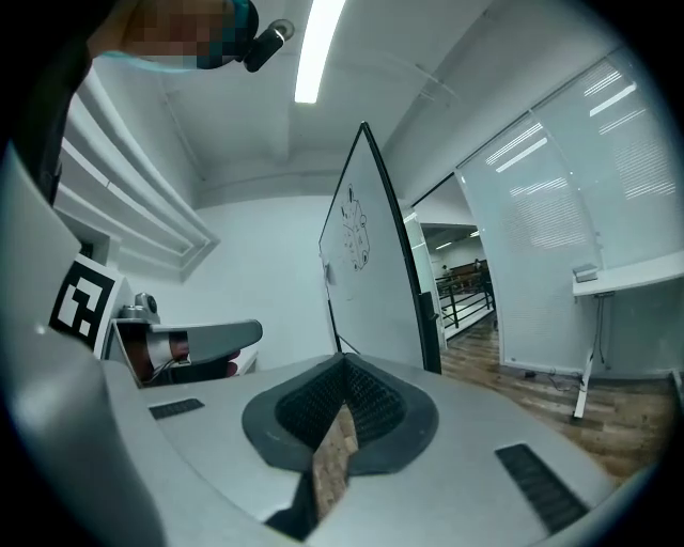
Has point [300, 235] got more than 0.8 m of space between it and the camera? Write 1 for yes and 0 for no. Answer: 1
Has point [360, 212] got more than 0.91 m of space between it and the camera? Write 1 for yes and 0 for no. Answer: 0
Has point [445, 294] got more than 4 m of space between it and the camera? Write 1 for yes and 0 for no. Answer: 0
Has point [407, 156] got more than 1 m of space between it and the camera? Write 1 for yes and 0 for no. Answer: 1
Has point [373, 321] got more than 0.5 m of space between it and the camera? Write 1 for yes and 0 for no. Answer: 1
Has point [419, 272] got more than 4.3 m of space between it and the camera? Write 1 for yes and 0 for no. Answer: 0
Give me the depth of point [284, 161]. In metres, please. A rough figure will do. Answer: 2.1
